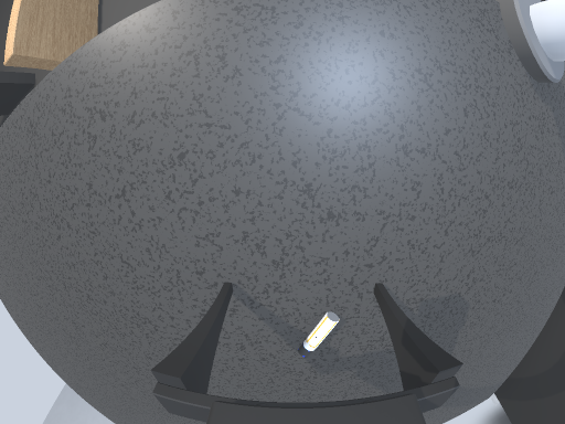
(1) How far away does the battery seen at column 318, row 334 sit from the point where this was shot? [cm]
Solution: 14.6
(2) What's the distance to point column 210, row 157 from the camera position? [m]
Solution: 0.116
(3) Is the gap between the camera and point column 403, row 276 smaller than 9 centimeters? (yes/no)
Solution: No.
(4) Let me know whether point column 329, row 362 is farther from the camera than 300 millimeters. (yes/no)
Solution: No.
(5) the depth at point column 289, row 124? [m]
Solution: 0.111
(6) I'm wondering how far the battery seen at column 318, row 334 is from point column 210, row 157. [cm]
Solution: 13.3
